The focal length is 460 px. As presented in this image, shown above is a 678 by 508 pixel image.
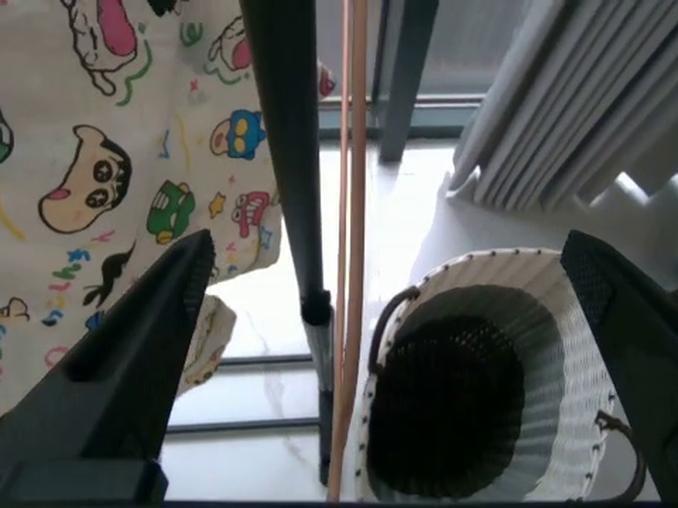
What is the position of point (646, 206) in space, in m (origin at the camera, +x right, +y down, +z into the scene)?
(0.787, -0.121, 1.152)

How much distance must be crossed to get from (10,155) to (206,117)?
0.140 metres

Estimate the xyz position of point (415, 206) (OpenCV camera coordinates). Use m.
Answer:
(0.190, -0.116, 1.128)

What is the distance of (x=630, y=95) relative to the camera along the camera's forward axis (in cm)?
79.1

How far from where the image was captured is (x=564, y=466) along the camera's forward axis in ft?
2.152

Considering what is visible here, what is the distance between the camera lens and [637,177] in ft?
3.573

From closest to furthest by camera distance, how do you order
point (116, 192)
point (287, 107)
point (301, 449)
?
1. point (287, 107)
2. point (116, 192)
3. point (301, 449)

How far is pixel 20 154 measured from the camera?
18.4 centimetres

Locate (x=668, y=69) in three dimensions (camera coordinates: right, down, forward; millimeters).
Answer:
(545, -305, 740)

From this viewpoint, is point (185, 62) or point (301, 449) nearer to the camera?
point (185, 62)

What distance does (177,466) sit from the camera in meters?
0.956

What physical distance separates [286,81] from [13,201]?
0.409 ft

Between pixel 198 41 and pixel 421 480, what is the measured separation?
34.68 inches

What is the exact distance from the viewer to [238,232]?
15.19 inches

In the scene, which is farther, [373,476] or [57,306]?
[373,476]

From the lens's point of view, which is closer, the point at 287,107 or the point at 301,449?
the point at 287,107

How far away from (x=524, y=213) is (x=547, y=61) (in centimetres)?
45.6

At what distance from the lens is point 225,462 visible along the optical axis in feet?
3.153

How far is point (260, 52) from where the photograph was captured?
0.140m

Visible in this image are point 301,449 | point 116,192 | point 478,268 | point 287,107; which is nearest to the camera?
point 287,107

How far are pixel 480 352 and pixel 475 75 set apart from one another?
66.0cm

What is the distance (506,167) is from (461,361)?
440 mm

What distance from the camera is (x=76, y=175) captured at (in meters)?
0.203
